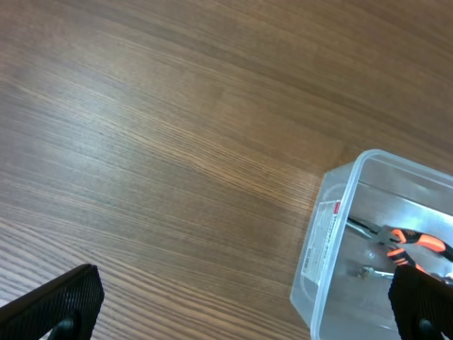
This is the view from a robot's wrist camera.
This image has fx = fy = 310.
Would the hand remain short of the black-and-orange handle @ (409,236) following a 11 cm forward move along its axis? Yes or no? yes
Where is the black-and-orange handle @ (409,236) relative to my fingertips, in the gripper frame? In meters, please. 0.196 m right, 0.163 m down, 0.229 m forward
